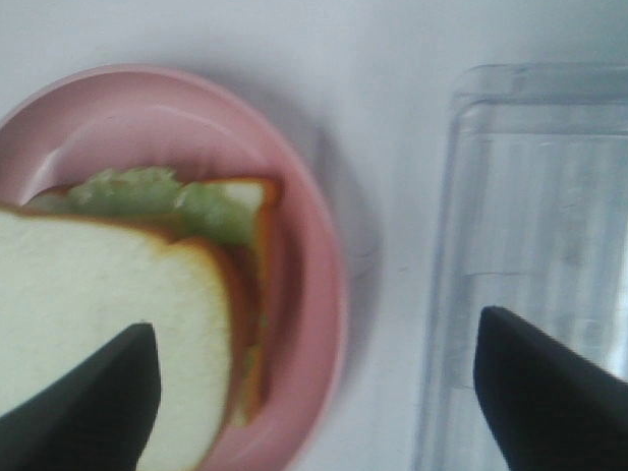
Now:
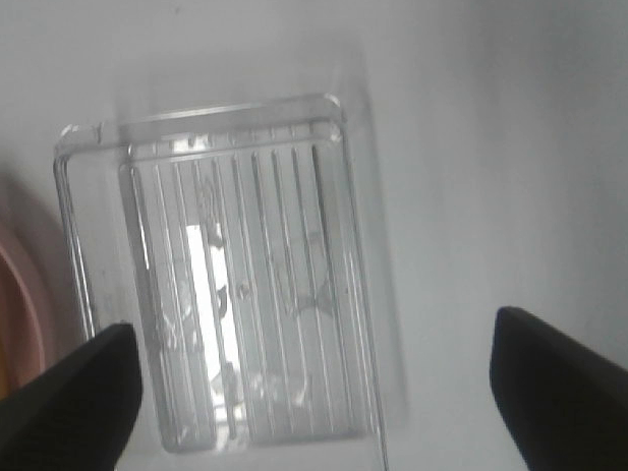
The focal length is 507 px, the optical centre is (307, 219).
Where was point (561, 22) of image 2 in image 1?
out of view
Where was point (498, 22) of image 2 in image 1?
out of view
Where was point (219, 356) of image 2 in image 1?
hidden
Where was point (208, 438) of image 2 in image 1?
out of view
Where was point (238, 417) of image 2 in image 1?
out of view
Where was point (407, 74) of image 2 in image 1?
out of view
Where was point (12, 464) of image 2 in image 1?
on the gripper
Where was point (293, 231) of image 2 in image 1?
out of view
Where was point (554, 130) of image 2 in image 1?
out of view
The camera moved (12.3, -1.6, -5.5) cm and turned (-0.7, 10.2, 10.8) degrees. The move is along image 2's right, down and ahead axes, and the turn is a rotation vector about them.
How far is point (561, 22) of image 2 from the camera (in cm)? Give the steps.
Same point in image 1: out of view, so can't triangulate
Depth ≈ 25.8 cm
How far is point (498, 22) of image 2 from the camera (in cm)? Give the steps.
Same point in image 1: out of view, so can't triangulate
Depth ≈ 26.0 cm
